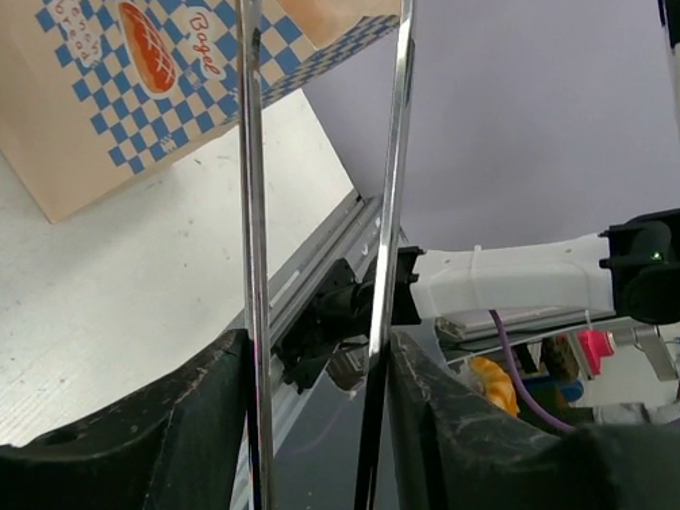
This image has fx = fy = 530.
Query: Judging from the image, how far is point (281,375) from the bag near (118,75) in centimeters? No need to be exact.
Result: 37cm
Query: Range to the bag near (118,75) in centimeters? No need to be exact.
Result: 33cm
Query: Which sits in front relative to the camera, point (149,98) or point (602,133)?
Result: Point (149,98)
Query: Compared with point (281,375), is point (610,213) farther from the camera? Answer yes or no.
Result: Yes
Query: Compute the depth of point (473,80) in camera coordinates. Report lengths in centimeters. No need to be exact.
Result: 75cm
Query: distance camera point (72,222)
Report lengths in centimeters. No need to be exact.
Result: 43cm
